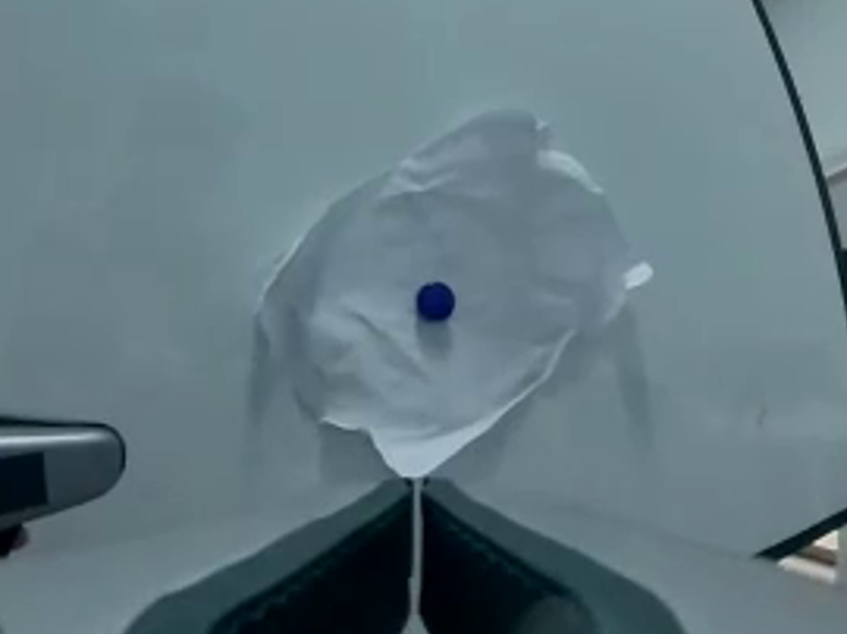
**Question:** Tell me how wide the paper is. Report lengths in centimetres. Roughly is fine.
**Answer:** 21 centimetres.

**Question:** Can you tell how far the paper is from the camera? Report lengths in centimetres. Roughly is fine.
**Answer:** 38 centimetres.

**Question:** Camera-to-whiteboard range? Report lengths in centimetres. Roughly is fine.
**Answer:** 36 centimetres.

